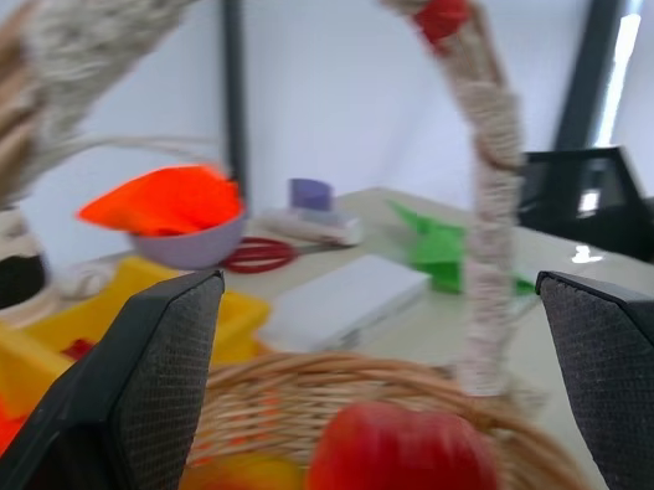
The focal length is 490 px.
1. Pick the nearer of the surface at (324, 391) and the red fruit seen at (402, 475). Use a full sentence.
Checking the surface at (324, 391) against the red fruit seen at (402, 475), the one with less depth is the red fruit seen at (402, 475).
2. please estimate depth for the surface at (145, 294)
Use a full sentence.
The distance from the camera to the surface at (145, 294) comes out to 7.9 centimetres.
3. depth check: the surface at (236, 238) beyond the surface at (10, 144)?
yes
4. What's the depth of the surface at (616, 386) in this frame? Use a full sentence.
From the lens, the surface at (616, 386) is about 7.5 centimetres away.
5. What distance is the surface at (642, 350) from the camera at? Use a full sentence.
The camera is separated from the surface at (642, 350) by 6.9 centimetres.
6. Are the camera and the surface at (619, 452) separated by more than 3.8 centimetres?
yes
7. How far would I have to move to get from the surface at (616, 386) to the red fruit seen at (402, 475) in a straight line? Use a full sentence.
The actual distance between the surface at (616, 386) and the red fruit seen at (402, 475) is close to 9.6 centimetres.
